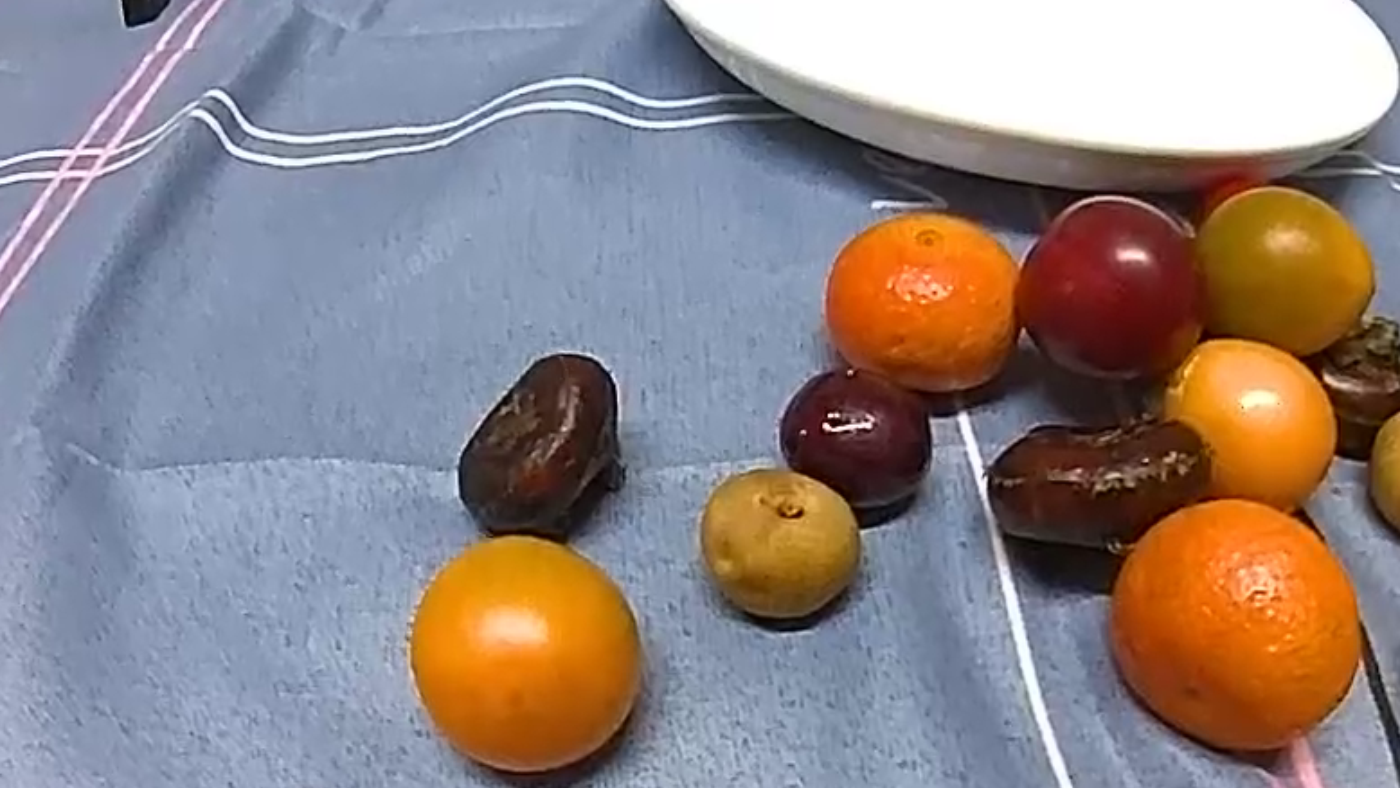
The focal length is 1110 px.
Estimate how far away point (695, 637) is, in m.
0.197
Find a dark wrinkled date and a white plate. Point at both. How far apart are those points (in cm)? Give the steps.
Dark wrinkled date: pixel (533, 461), depth ~ 19.7 cm
White plate: pixel (1003, 22), depth ~ 36.9 cm
Gap in the image plane ~ 20.3 cm
Depth gap = 36.9 - 19.7 = 17.2 cm
Straight-line distance = sqrt(gap in the image plane**2 + depth gap**2) = sqrt(20.3**2 + 17.2**2) = 26.6 cm
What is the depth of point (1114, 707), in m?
0.189
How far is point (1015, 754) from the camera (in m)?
0.183
